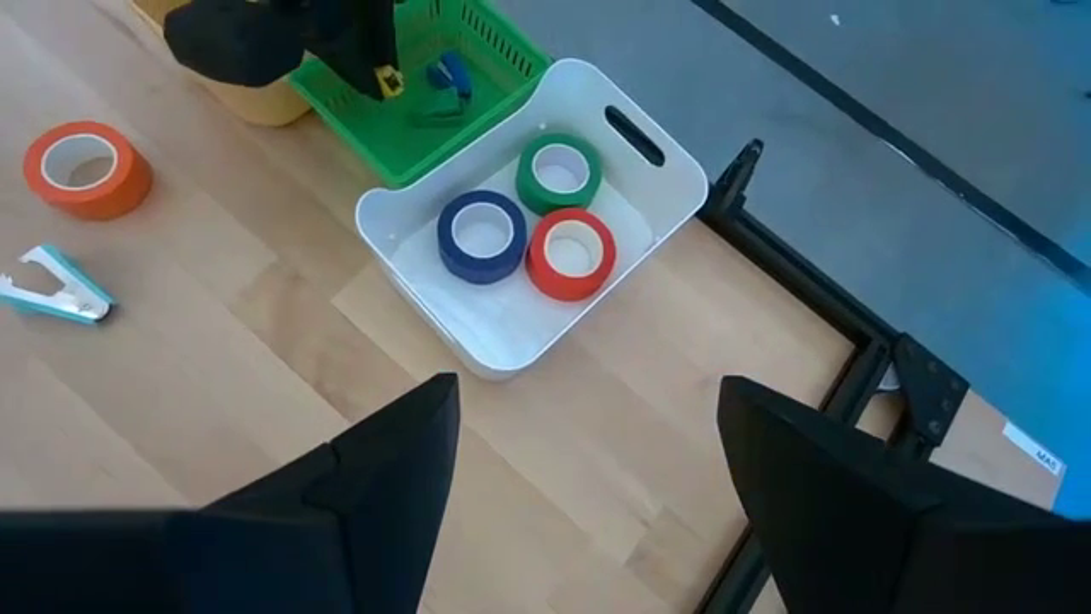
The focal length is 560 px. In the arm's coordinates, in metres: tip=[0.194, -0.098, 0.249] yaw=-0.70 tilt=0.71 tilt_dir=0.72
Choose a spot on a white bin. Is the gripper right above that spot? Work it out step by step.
White bin: pixel (674, 171)
Spot straight below the gripper: (504, 471)
Gap right in the picture ≈ 0.105 m
Gap up in the picture ≈ 0.195 m
Picture right, in the arm's axes = (cos(yaw), sin(yaw)) = (cos(-0.70), sin(-0.70)) = (0.765, -0.644)
Picture up, in the arm's axes = (-sin(yaw), cos(yaw)) = (0.644, 0.765)
Move = gap right · picture right + gap up · picture up = 0.105 · (0.765, -0.644) + 0.195 · (0.644, 0.765) = (0.206, 0.082) m
Goal = tip + move = (0.194, -0.098) + (0.206, 0.082) = (0.400, -0.016) m
Length of the move = √(0.206² + 0.082²) = 0.222 m
Lined up (within 0.02 m)? 0.222 ≥ 0.02, so no
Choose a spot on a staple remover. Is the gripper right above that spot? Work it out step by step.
Staple remover: pixel (80, 301)
Spot straight below the gripper: (504, 471)
Gap right in the picture ≈ -0.267 m
Gap up in the picture ≈ 0.095 m
Picture right, in the arm's axes = (cos(yaw), sin(yaw)) = (cos(-0.70), sin(-0.70)) = (0.765, -0.644)
Picture up, in the arm's axes = (-sin(yaw), cos(yaw)) = (0.644, 0.765)
Move = gap right · picture right + gap up · picture up = -0.267 · (0.765, -0.644) + 0.095 · (0.644, 0.765) = (-0.143, 0.245) m
Goal = tip + move = (0.194, -0.098) + (-0.143, 0.245) = (0.051, 0.147) m
Length of the move = √((-0.143)² + 0.245²) = 0.284 m
Lined up (within 0.02 m)? 0.284 ≥ 0.02, so no
